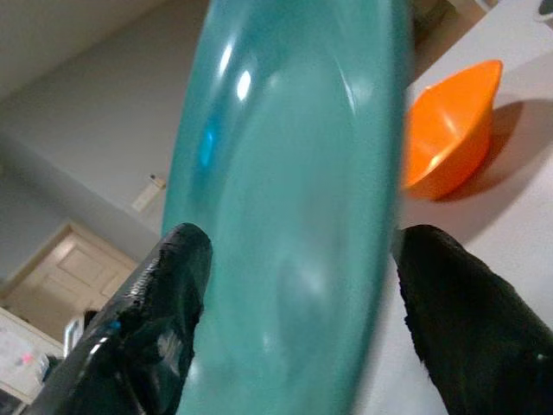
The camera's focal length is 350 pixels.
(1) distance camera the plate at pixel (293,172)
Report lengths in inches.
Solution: 5.4
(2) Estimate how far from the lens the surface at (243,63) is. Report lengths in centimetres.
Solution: 17.7
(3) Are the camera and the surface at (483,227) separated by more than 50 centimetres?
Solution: no
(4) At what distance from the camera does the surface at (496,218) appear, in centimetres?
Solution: 27.6
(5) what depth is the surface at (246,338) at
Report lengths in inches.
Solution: 5.9
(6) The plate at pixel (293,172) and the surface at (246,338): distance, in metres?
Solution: 0.074
